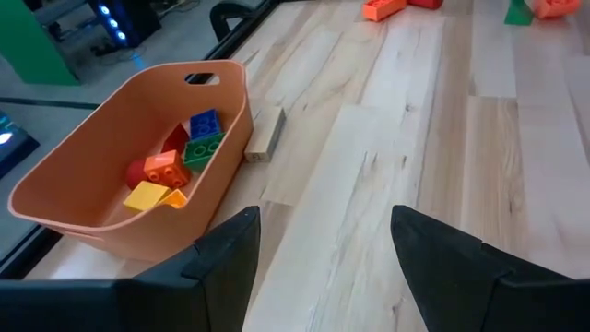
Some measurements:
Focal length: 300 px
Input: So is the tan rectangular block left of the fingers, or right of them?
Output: Left.
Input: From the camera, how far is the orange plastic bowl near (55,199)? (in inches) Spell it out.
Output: Ten inches.
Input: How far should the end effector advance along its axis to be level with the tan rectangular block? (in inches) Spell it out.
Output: Nine inches.
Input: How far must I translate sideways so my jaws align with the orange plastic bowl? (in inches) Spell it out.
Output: Nine inches left.
